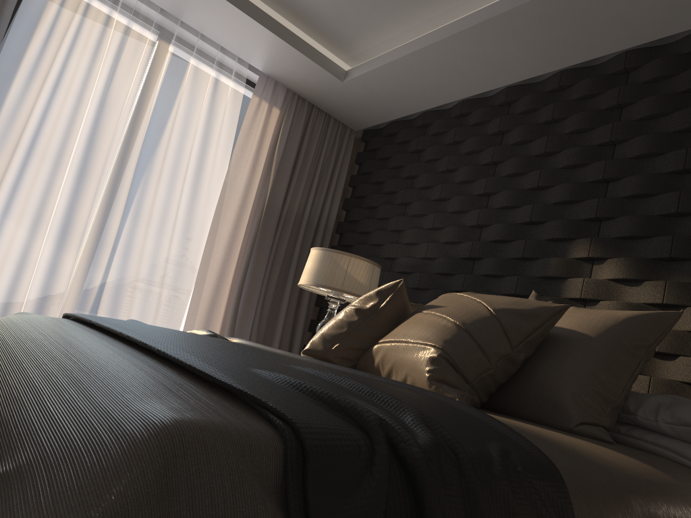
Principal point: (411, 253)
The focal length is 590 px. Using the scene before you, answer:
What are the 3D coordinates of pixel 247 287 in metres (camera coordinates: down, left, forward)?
(0.25, 1.17, 4.25)

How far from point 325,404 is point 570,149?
2501 millimetres

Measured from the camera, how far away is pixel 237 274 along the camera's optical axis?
4160 mm

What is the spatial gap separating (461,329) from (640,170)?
141 centimetres

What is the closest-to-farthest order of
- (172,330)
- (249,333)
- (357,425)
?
(357,425) → (172,330) → (249,333)

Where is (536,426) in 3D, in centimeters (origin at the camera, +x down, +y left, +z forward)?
(47, -34, 160)

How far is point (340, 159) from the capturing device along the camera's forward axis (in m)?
4.84

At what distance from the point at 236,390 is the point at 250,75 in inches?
156

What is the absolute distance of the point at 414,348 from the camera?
187 cm

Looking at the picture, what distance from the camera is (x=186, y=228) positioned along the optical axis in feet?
13.1

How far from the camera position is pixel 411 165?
4.17 m

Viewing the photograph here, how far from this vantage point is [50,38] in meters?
3.31

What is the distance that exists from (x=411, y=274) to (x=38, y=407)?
306 cm

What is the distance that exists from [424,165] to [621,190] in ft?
5.31

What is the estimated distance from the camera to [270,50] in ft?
12.9

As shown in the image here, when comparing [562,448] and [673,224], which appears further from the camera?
[673,224]

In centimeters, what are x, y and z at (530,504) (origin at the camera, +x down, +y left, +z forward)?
(41, -20, 97)

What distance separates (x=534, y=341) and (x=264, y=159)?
2.97 metres

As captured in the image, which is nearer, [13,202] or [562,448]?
[562,448]

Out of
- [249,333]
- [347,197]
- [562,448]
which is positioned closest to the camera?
[562,448]

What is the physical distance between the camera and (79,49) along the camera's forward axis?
343 cm

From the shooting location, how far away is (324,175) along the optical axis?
4.78 m

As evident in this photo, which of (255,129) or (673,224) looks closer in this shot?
(673,224)
